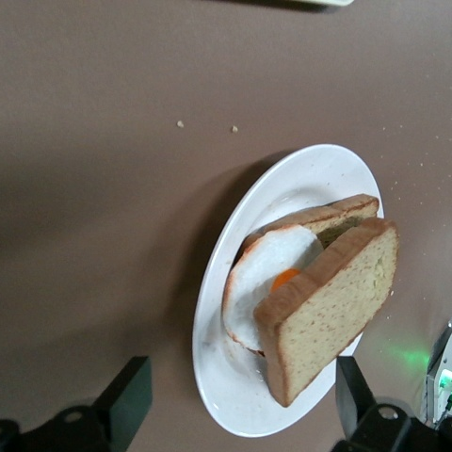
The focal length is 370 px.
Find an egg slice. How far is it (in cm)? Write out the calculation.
Location: (283, 251)
Opposite edges: (230, 336), (298, 225)
Apparent span = √((298 − 230)² + (336 − 225)²) = 130 px
True span ≈ 8.7 cm
Depth = focal length × true span ÷ apparent span = 370 × 8.7 ÷ 130 = 24.8 cm
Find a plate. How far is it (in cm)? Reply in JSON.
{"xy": [318, 174], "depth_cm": 26.7}
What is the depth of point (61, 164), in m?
0.16
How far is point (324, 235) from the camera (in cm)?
27.8
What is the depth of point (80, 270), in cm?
17.8
